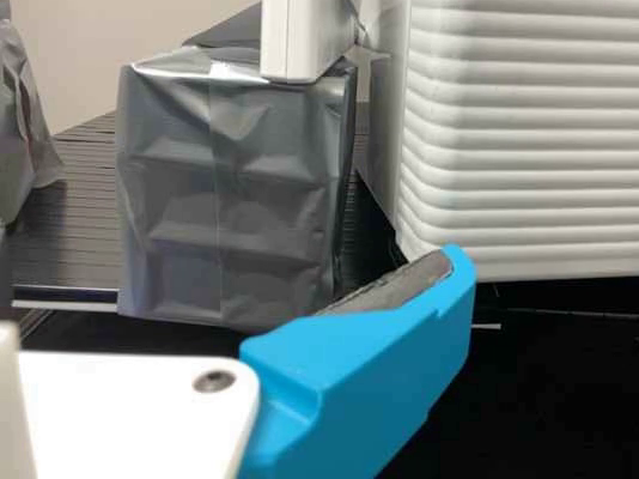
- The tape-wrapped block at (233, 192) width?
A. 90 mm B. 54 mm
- A.
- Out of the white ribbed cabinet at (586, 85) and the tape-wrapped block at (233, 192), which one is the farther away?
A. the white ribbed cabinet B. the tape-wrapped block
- B.
